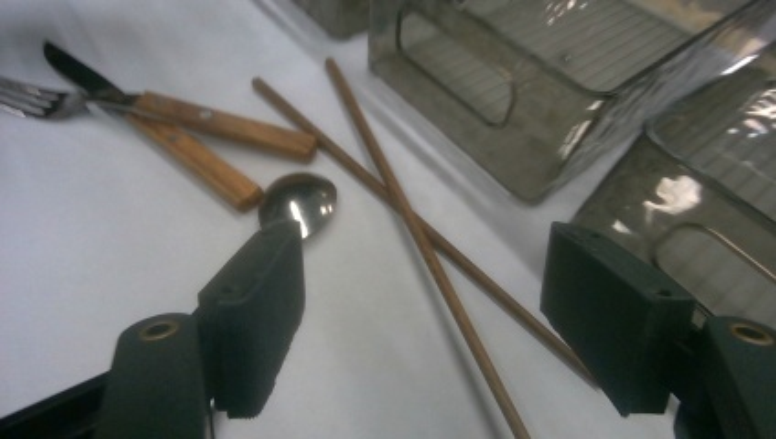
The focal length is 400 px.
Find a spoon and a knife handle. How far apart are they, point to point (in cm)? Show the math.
Spoon: at (301, 196), depth ≈ 20.8 cm
Knife handle: at (240, 192), depth ≈ 19.6 cm
Gap across the image ≈ 2.7 cm
Depth gap = 20.8 − 19.6 = 1.2 cm
Total distance = √(gap across the image² + depth gap²) = √(2.7² + 1.2²) = 3.0 cm
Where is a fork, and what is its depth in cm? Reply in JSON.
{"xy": [28, 101], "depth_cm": 23.2}
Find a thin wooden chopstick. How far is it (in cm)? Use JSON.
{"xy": [509, 306], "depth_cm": 18.3}
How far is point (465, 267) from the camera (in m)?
0.19
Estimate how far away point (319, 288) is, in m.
0.18
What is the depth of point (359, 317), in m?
0.18
